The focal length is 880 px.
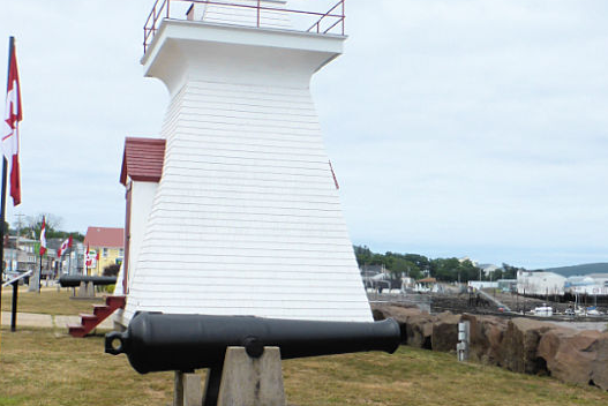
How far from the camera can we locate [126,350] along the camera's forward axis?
8.68 m

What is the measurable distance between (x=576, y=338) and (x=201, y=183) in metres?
7.73

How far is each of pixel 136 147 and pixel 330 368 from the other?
24.5 feet

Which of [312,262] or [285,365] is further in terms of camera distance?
[312,262]

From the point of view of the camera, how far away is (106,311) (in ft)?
63.0

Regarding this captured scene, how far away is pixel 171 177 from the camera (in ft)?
57.2

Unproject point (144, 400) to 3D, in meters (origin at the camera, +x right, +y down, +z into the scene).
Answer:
(-1.94, 2.40, 10.88)

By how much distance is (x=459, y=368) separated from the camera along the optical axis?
15.4m

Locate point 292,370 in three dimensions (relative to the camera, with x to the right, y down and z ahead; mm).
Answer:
(-180, 2656, 14112)

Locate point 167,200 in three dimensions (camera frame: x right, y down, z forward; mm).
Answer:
(-2663, -64, 17272)

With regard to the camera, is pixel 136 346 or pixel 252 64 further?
pixel 252 64

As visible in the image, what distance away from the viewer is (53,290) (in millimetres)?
55419

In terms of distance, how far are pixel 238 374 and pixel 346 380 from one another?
15.1ft

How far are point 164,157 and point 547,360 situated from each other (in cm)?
924

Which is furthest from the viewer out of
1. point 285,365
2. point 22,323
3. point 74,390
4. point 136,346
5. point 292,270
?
point 22,323

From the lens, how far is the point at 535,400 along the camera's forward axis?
1167cm

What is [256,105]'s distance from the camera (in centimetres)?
1827

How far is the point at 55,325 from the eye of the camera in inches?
876

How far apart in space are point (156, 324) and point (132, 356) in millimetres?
382

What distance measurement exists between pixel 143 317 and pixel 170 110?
11723 millimetres

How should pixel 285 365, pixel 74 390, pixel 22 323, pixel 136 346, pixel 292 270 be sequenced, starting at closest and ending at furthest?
pixel 136 346, pixel 74 390, pixel 285 365, pixel 292 270, pixel 22 323

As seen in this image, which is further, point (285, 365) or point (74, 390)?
point (285, 365)

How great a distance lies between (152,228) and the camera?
56.6 ft
